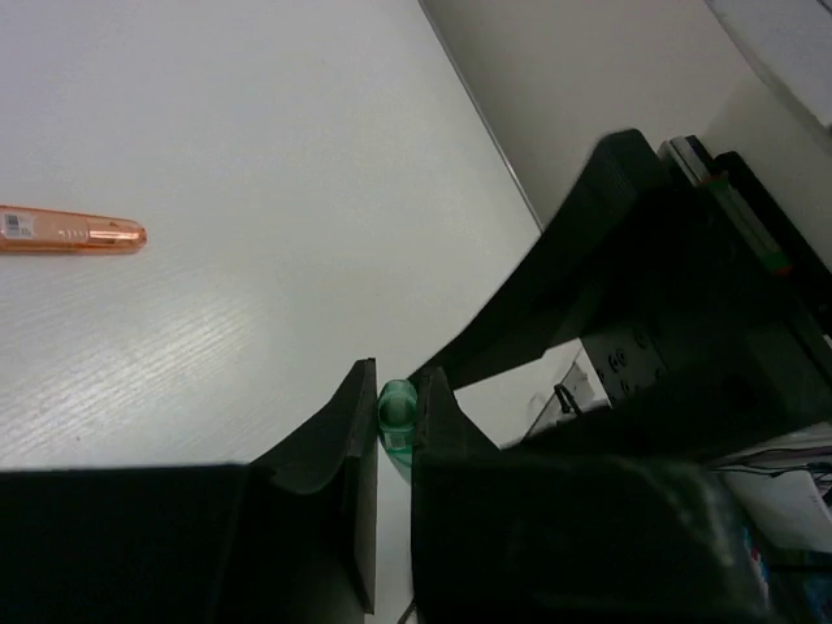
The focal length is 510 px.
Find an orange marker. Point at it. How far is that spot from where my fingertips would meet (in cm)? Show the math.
Where the fingertips would meet: pixel (397, 375), depth: about 14.9 cm
Orange marker: pixel (72, 230), depth: about 31.6 cm
Forward = object depth - fingertip depth = 31.6 - 14.9 = 16.7 cm
Right of the fingertips: about -21.2 cm
Down from the fingertips: about -7.0 cm
Straight-line distance = sqrt(forward^2 + right^2 + down^2) = sqrt(16.7^2 + (-21.2)^2 + (-7.0)^2) = 27.9 cm
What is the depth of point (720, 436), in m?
0.118
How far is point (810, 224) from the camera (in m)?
0.114
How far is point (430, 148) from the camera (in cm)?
64.9
